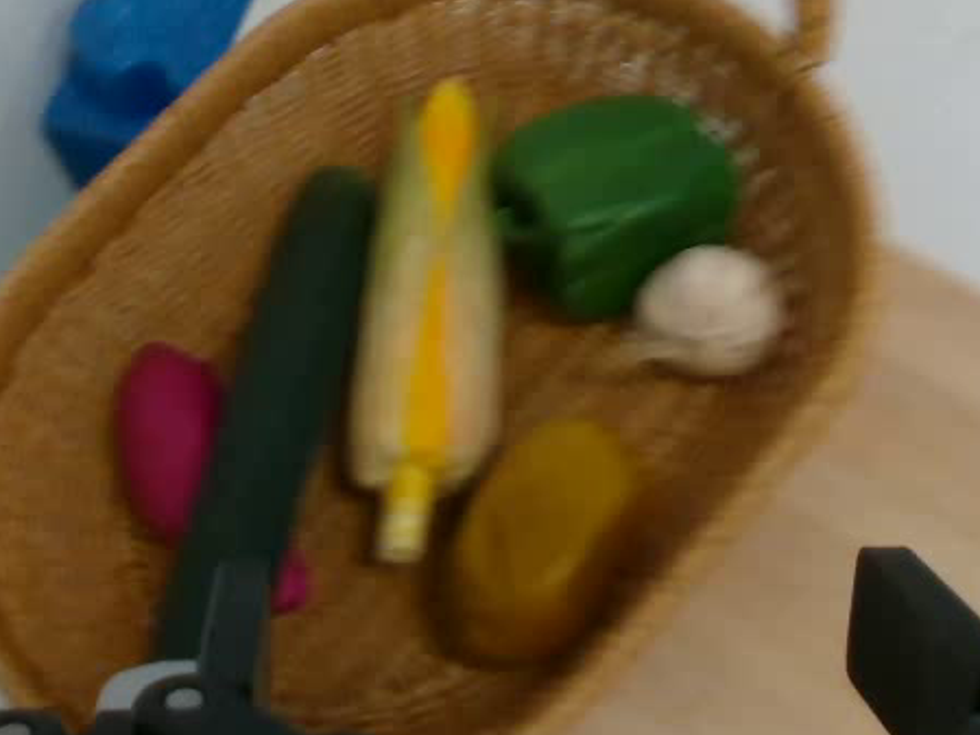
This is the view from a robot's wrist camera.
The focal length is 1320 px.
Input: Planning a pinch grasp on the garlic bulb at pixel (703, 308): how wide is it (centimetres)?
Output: About 5.2 centimetres across.
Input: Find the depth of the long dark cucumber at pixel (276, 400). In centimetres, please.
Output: Estimated at 46.0 centimetres.
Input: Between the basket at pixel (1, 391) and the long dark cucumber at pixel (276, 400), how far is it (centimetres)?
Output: Somewhere around 11.1 centimetres.
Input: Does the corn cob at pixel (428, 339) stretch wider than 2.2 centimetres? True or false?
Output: true
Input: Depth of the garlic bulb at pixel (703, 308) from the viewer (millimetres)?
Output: Roughly 473 millimetres from the viewpoint.
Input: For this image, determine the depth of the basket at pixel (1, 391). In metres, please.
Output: 0.497 metres or so.
